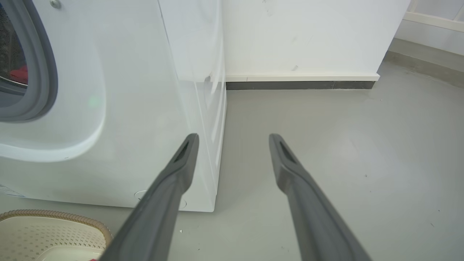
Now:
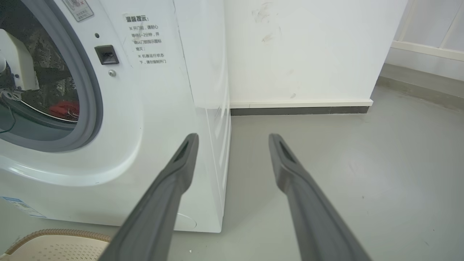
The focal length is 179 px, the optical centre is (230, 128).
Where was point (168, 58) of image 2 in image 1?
out of view
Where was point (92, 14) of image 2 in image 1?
out of view
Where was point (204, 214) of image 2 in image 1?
[193, 194]
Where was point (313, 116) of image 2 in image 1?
[315, 91]
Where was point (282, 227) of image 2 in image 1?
[279, 206]
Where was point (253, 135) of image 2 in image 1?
[249, 110]
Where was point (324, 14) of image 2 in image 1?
out of view
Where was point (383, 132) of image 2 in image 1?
[388, 110]
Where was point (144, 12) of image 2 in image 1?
out of view
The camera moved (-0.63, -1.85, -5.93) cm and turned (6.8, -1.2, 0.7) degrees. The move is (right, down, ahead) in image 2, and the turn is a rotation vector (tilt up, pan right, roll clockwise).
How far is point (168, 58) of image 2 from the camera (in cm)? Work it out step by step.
Match in image 1: out of view, so can't triangulate
Estimated depth ~ 19.2 cm
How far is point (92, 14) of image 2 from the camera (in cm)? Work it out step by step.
Match in image 1: out of view, so can't triangulate
Estimated depth ~ 18.6 cm
